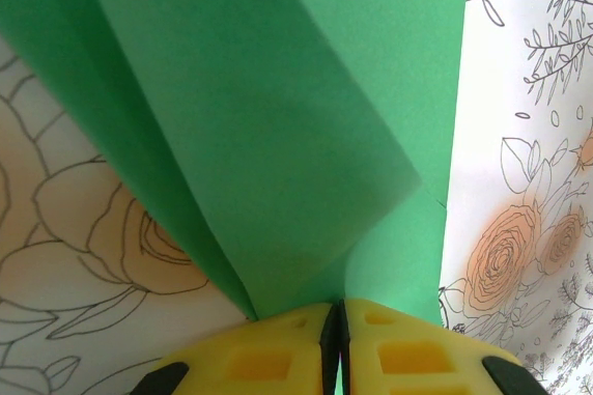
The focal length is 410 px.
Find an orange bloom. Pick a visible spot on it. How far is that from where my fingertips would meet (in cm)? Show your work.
Where the fingertips would meet: pixel (333, 315), depth ≈ 9.4 cm
Orange bloom: pixel (503, 252), depth ≈ 13.1 cm
Forward = object depth − fingertip depth = 13.1 − 9.4 = 3.7 cm
Right of the fingertips ≈ 5.6 cm
Down from the fingertips ≈ -0.7 cm
Distance = √(forward² + right² + down²) = √(3.7² + 5.6² + (-0.7)²) = 6.7 cm
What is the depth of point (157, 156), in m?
0.06
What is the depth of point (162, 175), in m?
0.06
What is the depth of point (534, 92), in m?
0.11
